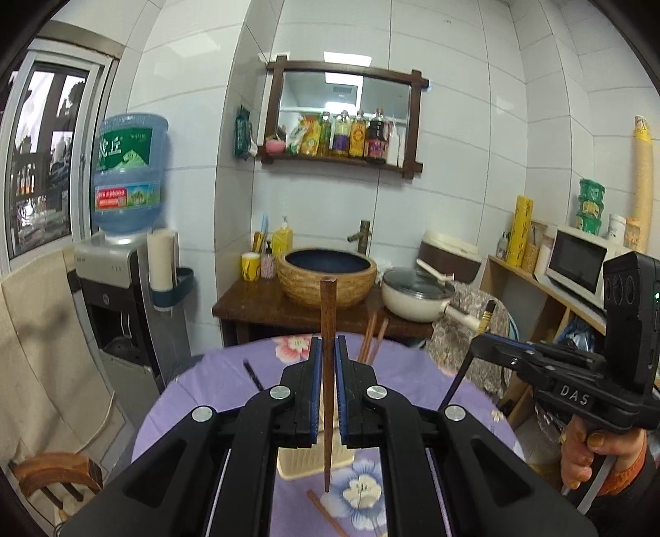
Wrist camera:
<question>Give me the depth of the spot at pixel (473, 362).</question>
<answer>The spot at pixel (473, 362) appears at a camera distance of 86.9 centimetres.</answer>
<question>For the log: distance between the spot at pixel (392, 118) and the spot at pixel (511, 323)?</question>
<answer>As the crow flies, the spot at pixel (392, 118) to the spot at pixel (511, 323) is 114.0 centimetres.</answer>
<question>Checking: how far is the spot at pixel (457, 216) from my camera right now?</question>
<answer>Seen from the camera, the spot at pixel (457, 216) lies at a depth of 115.5 centimetres.</answer>
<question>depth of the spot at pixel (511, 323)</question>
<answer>The spot at pixel (511, 323) has a depth from the camera of 98.7 centimetres.</answer>
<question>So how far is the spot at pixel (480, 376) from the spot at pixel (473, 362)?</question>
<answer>Measured point to point, the spot at pixel (480, 376) and the spot at pixel (473, 362) are 9.8 centimetres apart.</answer>
